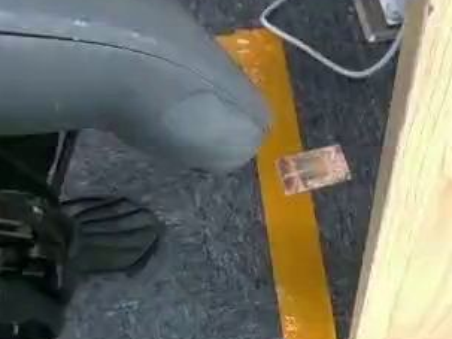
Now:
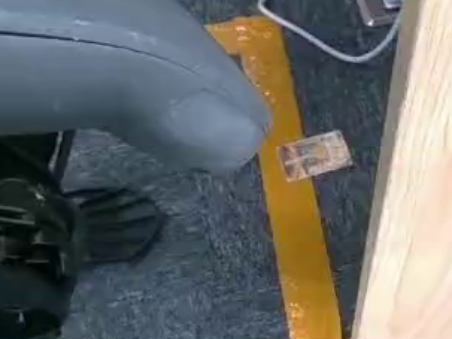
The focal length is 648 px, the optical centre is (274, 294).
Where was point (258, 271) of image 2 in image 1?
[255, 283]
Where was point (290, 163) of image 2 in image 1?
[289, 176]
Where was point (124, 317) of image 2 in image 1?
[120, 326]
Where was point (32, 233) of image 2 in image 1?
[28, 246]
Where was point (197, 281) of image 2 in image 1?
[193, 292]
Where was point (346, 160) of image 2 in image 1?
[345, 174]
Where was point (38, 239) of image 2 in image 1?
[34, 252]
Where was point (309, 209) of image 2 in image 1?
[307, 223]
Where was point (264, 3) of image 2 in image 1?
[266, 16]
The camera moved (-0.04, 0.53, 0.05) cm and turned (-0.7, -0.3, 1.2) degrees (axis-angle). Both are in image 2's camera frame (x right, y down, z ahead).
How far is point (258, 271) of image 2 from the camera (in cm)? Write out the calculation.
Same point in image 1: (255, 283)
Lens distortion: small
Without the rotation = (255, 283) rotated by (0.7, 0.3, -1.2) degrees = (258, 275)
Shift in y = 275 - 271 = 4 px, too small to triangulate
Depth: about 83.2 cm
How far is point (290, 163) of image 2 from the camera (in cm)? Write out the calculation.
Same point in image 1: (289, 176)
Lens distortion: small
Without the rotation = (289, 176) rotated by (0.7, 0.3, -1.2) degrees = (290, 167)
Shift in y = 167 - 163 = 4 px, too small to triangulate
Depth: about 88.3 cm
